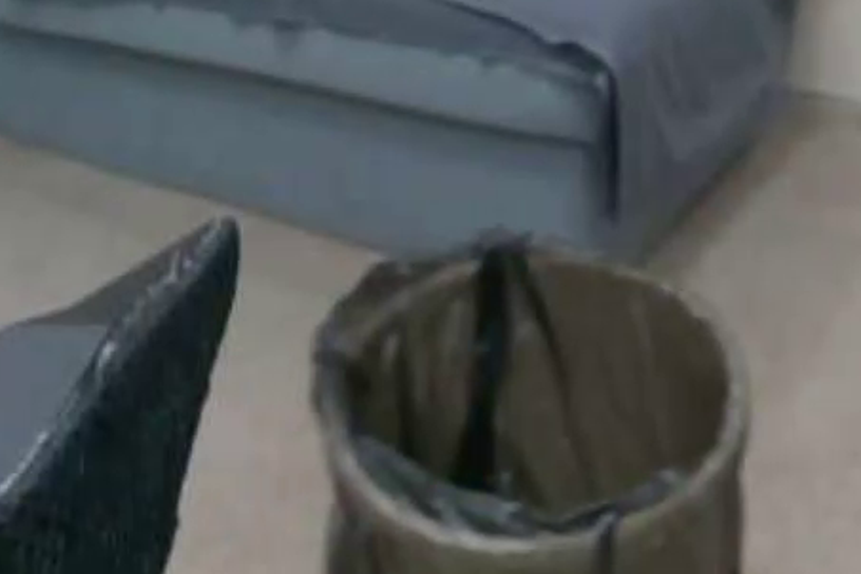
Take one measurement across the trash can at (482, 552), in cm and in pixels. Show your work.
Physical span: about 22.3 cm
Endpoints: (325, 552), (742, 552)
Span in the image = 742 - 325 = 417 px
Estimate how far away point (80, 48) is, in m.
1.492
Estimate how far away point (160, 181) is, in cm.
149.0
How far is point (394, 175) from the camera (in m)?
1.206
